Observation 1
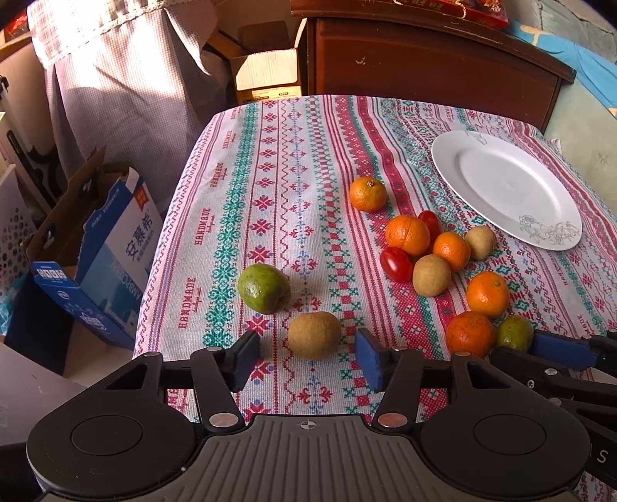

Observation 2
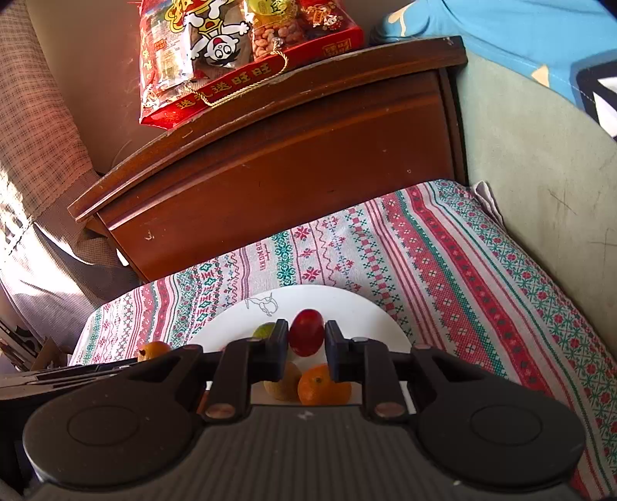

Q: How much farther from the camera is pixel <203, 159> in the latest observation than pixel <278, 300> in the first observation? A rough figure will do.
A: 10 cm
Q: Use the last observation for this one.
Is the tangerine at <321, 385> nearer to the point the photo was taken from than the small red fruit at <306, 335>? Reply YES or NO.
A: NO
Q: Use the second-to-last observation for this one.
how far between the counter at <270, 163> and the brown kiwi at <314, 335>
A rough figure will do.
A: 20 cm
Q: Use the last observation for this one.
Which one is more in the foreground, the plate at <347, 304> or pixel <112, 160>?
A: The plate at <347, 304>
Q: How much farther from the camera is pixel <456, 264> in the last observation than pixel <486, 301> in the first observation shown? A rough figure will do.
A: 5 cm
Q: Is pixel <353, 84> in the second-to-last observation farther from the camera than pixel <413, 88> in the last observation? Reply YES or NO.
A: YES
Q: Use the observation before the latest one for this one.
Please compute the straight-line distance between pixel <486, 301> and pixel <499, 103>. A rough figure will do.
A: 41 cm
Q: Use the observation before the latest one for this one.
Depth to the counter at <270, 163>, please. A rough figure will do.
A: 28 cm
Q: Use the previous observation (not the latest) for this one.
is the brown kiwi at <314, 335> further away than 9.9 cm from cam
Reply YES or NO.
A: YES
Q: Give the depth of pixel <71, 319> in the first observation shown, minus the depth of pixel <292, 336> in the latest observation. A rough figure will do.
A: 38 cm
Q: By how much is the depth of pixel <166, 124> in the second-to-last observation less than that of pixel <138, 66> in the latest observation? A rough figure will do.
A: 8 cm
